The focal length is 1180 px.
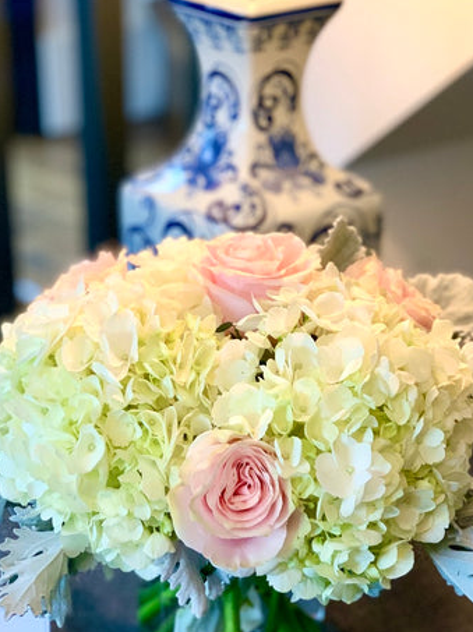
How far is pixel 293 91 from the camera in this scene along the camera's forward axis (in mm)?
1187

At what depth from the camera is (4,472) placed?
0.77 m

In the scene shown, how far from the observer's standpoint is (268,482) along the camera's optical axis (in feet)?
2.38

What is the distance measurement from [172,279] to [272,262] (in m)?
0.07

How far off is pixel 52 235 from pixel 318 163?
2120 mm

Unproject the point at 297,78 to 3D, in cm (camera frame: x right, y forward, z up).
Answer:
(6, 119, 24)

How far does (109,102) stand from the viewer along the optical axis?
1.91 metres

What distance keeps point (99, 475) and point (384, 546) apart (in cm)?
19

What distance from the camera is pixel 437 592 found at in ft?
3.74

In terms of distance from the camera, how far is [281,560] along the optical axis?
2.46 feet

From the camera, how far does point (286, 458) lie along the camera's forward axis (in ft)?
2.39

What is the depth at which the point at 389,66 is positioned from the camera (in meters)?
1.37

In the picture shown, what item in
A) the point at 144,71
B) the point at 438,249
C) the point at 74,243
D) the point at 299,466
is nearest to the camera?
the point at 299,466

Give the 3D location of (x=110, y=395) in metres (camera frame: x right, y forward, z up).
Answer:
(-0.08, 0.74, -0.05)

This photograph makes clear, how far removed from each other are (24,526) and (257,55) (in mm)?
544

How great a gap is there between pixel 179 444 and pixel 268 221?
46 centimetres

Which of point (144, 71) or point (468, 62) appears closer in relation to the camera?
point (468, 62)

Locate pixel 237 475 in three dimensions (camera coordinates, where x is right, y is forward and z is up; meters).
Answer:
(0.00, 0.73, -0.10)

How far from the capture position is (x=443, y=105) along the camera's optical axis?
1405 millimetres

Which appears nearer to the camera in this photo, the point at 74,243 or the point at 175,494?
the point at 175,494

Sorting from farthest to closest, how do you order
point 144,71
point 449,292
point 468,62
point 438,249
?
1. point 144,71
2. point 438,249
3. point 468,62
4. point 449,292

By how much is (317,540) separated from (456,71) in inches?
27.4

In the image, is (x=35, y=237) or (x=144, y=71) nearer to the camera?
(x=35, y=237)
